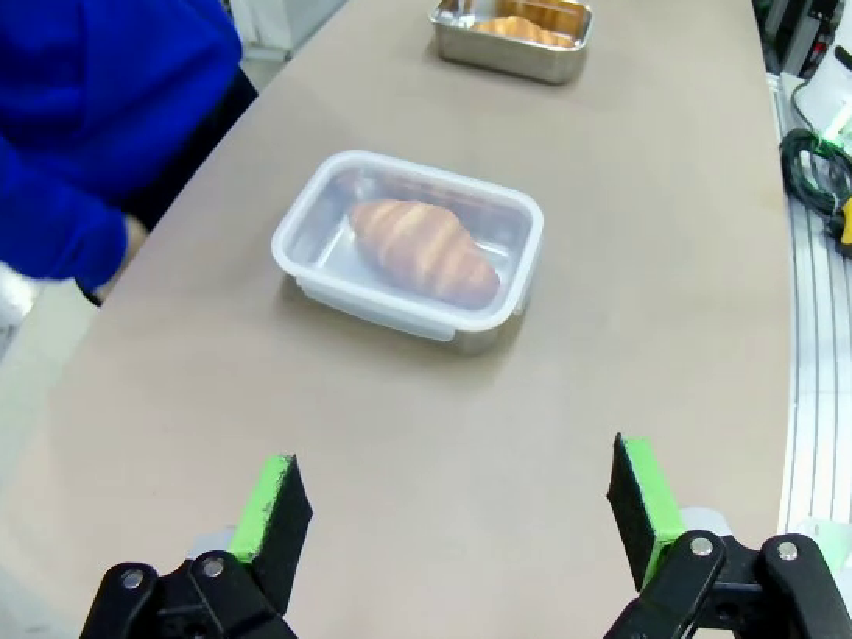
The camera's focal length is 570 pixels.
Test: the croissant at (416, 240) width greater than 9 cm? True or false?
false
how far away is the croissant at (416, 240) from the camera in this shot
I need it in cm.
43.7 cm
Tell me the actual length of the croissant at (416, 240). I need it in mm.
127 mm
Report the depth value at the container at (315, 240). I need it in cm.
45.8 cm
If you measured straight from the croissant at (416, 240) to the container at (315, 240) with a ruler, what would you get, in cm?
8.8 cm
